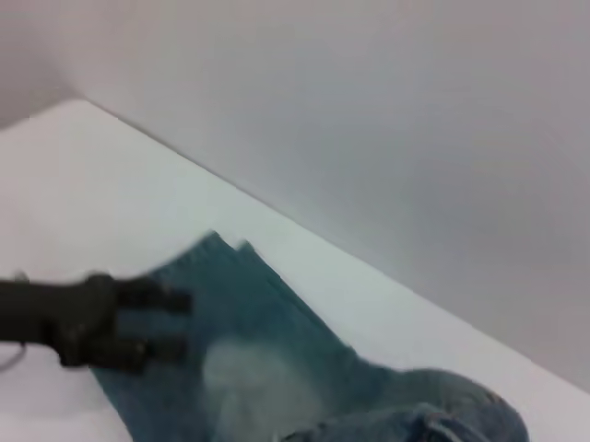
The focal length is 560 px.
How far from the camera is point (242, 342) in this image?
18.58 inches

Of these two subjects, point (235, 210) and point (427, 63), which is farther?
point (235, 210)

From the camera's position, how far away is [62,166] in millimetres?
701

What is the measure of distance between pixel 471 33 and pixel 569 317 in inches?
8.34

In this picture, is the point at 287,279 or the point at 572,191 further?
the point at 287,279

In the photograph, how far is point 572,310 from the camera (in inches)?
15.49

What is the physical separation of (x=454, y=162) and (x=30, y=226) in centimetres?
46.8

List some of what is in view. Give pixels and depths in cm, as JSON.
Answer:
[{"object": "denim", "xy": [277, 368], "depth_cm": 45.0}]

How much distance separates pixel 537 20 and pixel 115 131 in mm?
585

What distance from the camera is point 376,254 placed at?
0.52 meters

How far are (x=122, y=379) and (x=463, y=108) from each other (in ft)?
1.09

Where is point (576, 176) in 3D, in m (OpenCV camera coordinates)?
(0.161, -0.027, 0.331)

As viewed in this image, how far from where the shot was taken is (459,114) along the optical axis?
0.36 metres

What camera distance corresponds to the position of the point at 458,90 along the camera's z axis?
0.35 meters

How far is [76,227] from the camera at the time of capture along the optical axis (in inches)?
24.10

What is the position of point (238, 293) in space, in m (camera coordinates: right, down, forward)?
(-0.058, 0.066, 0.514)

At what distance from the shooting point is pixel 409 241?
0.47 m

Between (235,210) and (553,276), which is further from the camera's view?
(235,210)
